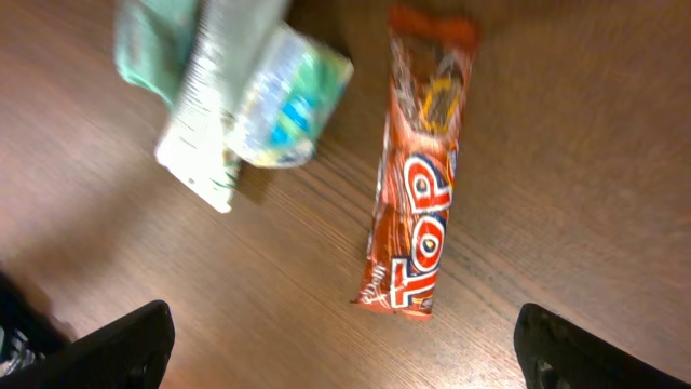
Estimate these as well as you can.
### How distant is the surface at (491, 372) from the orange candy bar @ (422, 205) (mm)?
116 mm

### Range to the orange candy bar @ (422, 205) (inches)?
7.7 in

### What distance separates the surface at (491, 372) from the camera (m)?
0.216 m

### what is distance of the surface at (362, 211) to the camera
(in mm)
230 mm

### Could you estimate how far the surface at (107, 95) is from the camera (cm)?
29.9 cm

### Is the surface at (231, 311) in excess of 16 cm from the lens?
Yep

